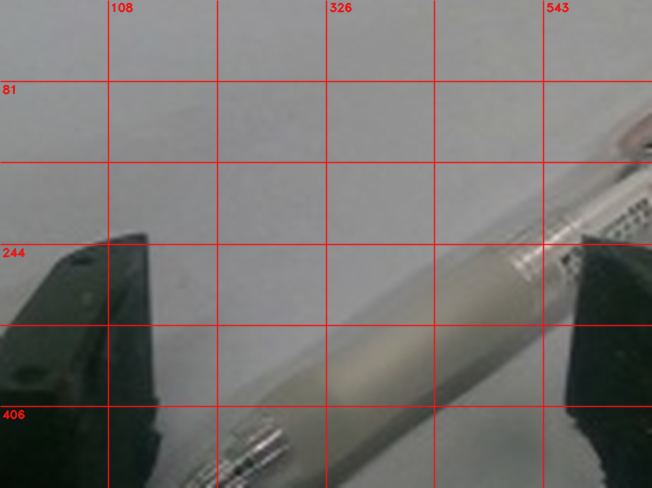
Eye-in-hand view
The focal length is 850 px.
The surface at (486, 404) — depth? 0.114 m.
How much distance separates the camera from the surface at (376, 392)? 0.107 m.
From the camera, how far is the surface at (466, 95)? 0.146 m.
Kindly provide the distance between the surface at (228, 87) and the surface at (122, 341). 0.069 m.
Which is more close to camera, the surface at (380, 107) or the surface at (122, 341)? The surface at (122, 341).
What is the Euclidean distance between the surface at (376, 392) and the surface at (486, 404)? 0.016 m.
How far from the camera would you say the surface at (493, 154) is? 0.139 m.
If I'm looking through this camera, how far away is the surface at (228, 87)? 0.140 m.
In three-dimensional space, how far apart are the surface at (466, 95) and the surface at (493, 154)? 0.013 m.
